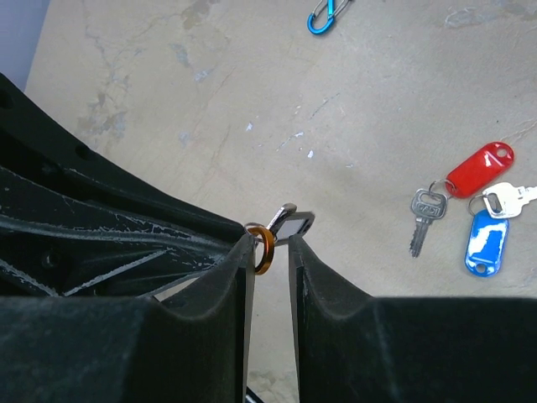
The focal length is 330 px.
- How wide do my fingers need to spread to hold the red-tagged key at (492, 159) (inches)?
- 0.8 inches
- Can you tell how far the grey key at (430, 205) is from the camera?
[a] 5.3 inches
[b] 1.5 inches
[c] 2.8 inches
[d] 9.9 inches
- [d]
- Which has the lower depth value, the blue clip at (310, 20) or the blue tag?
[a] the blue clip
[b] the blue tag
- [b]
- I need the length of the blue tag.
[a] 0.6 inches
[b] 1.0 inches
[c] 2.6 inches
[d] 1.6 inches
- [d]
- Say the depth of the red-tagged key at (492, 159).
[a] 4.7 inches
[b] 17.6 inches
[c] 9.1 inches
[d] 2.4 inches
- [c]
